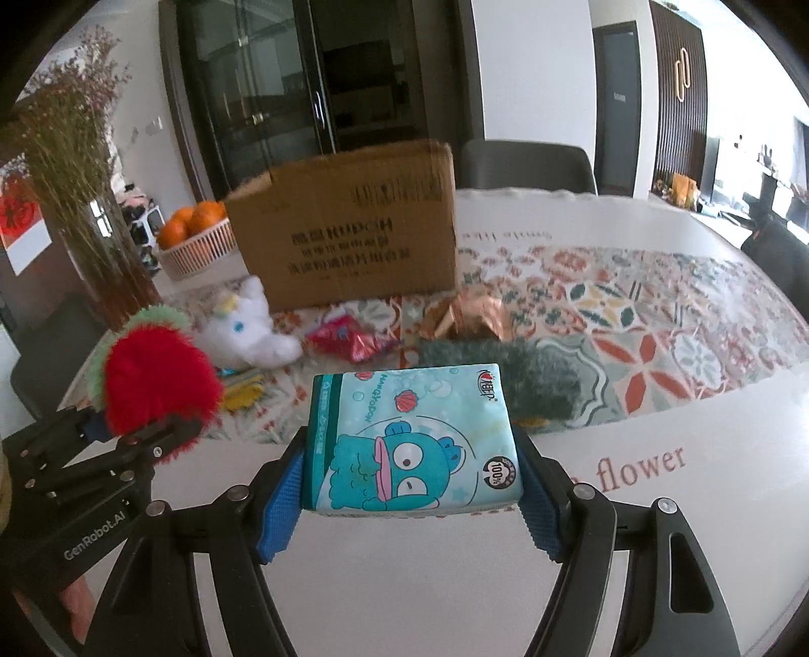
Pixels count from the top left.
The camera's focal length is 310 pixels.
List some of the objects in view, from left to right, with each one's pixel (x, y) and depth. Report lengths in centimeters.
1. orange fruit: [175, 231]; 44.6 cm
2. white plastic basket: [190, 257]; 48.2 cm
3. orange fruit: [207, 214]; 46.0 cm
4. white plush toy: [240, 335]; 25.9 cm
5. pink candy wrapper: [344, 337]; 26.9 cm
6. brown cardboard box: [378, 221]; 28.0 cm
7. brown plastic wrapper: [466, 316]; 26.3 cm
8. gray chair: [484, 164]; 64.0 cm

